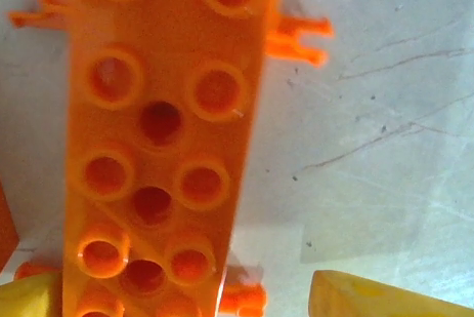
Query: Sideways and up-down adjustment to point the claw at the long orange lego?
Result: Left: 6 mm / up: 44 mm.
